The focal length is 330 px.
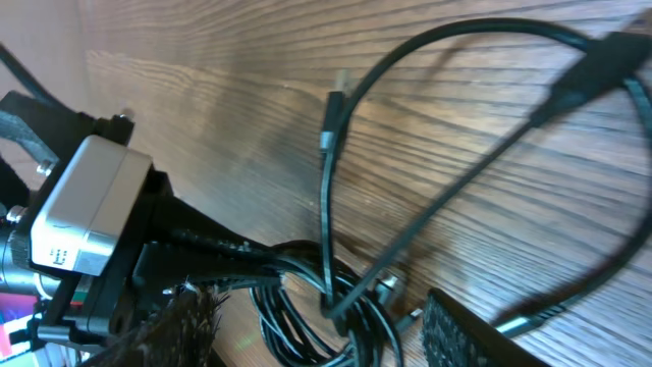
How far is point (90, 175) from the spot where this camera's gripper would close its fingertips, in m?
0.092

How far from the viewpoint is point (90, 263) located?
4.60 inches

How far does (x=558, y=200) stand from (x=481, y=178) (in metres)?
0.031

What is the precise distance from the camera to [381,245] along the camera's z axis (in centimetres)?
20.2

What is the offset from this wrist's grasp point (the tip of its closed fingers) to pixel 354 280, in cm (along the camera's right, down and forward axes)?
(1.8, 2.3, 9.8)

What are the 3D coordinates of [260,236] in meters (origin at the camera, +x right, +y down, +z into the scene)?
(-0.057, 0.050, 0.302)

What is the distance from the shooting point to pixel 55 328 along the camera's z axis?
139 mm

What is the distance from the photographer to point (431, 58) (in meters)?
0.158

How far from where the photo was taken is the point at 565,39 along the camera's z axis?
0.396 feet

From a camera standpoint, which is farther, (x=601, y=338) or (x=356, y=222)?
(x=356, y=222)

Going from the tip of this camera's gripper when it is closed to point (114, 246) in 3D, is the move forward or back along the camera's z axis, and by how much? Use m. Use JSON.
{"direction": "forward", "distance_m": 0.019}

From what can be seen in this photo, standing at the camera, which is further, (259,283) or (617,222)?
(259,283)

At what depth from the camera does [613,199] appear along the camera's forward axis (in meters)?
0.119

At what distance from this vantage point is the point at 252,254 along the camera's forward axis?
19.2cm

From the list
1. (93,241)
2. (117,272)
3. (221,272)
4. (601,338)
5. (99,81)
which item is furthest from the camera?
(99,81)

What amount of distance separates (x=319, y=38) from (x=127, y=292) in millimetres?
178

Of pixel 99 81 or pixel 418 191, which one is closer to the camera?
pixel 418 191

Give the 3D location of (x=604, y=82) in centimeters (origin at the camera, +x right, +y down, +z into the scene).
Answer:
(9.9, -3.5, 11.5)

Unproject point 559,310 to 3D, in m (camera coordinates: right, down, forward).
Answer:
(0.100, 0.054, 0.138)

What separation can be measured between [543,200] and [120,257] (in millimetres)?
191

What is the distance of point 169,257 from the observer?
169mm

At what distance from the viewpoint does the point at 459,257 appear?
0.167 metres

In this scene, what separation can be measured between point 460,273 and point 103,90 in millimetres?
706

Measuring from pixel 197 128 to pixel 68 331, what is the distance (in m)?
0.252

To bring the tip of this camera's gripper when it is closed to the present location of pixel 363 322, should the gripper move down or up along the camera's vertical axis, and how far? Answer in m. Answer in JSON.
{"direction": "down", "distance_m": 0.043}

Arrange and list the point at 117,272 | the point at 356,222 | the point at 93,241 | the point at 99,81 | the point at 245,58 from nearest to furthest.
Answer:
the point at 93,241 < the point at 117,272 < the point at 356,222 < the point at 245,58 < the point at 99,81

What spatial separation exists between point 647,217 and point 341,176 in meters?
0.144
